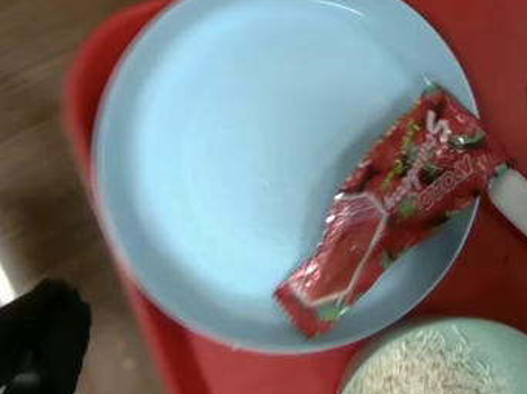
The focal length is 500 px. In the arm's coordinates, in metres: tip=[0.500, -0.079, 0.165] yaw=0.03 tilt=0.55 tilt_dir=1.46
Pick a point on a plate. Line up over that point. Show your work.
Plate: at (230, 113)
Going straight down, the gripper lands at: (290, 222)
Offset right in the picture ≈ -0.031 m
Offset up in the picture ≈ 0.055 m
Picture right, in the arm's axes = (cos(yaw), sin(yaw)) = (cos(0.03), sin(0.03)) = (1.000, 0.030)
Picture up, in the arm's axes = (-sin(yaw), cos(yaw)) = (-0.030, 1.000)
Move = offset right × picture right + offset up × picture up = -0.031 × (1.000, 0.030) + 0.055 × (-0.030, 1.000) = (-0.033, 0.054) m
Goal = tip + move = (0.500, -0.079) + (-0.033, 0.054) = (0.467, -0.025) m
Length of the move = √((-0.033)² + 0.054²) = 0.063 m
Already lined up (within 0.02 m)? 0.063 ≥ 0.02, so no
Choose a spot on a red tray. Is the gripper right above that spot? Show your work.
Red tray: at (523, 3)
Going straight down, the gripper lands at: (290, 222)
Offset right in the picture ≈ 0.131 m
Offset up in the picture ≈ 0.121 m
Picture right, in the arm's axes = (cos(yaw), sin(yaw)) = (cos(0.03), sin(0.03)) = (1.000, 0.030)
Picture up, in the arm's axes = (-sin(yaw), cos(yaw)) = (-0.030, 1.000)
Move = offset right × picture right + offset up × picture up = 0.131 × (1.000, 0.030) + 0.121 × (-0.030, 1.000) = (0.127, 0.125) m
Goal = tip + move = (0.500, -0.079) + (0.127, 0.125) = (0.627, 0.046) m
Length of the move = √(0.127² + 0.125²) = 0.178 m
Lined up (within 0.02 m)? 0.178 ≥ 0.02, so no
